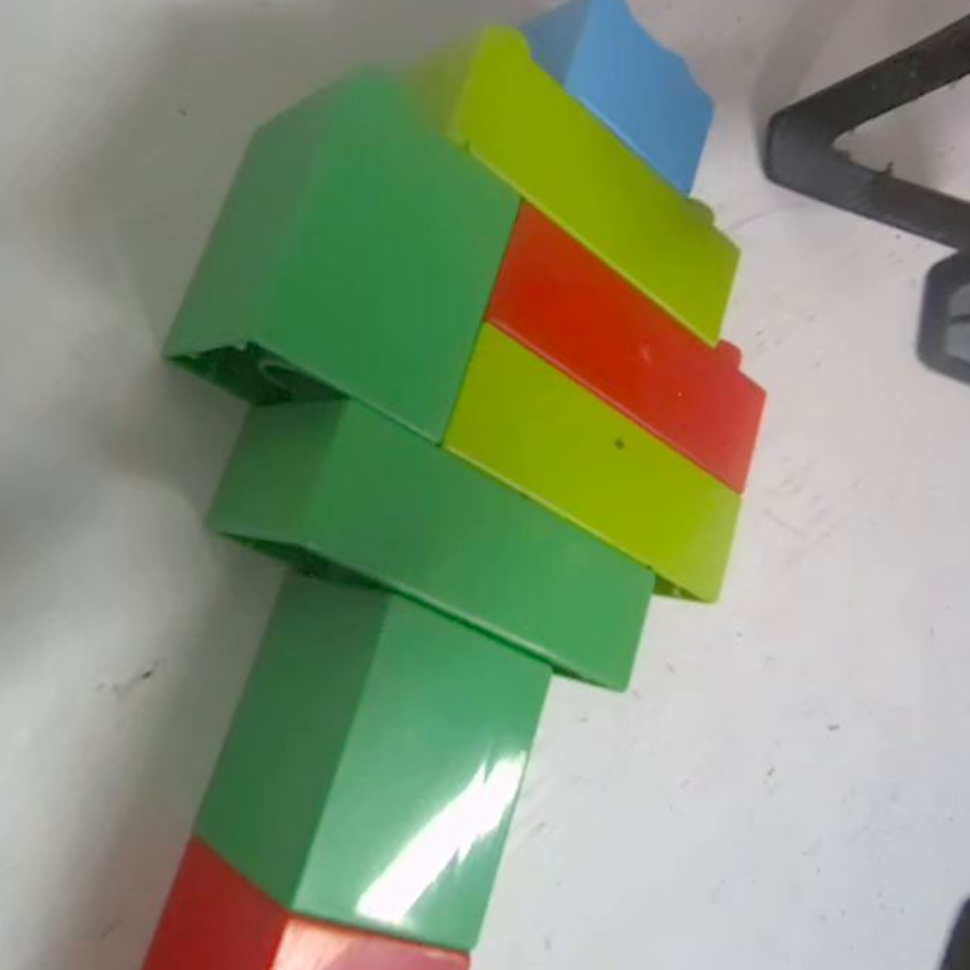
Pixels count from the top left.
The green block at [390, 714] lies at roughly 13.0 centimetres from the camera.
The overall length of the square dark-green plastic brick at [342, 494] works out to 6.6 centimetres.
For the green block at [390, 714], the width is 4.2 centimetres.
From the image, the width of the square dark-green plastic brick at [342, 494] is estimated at 1.8 centimetres.
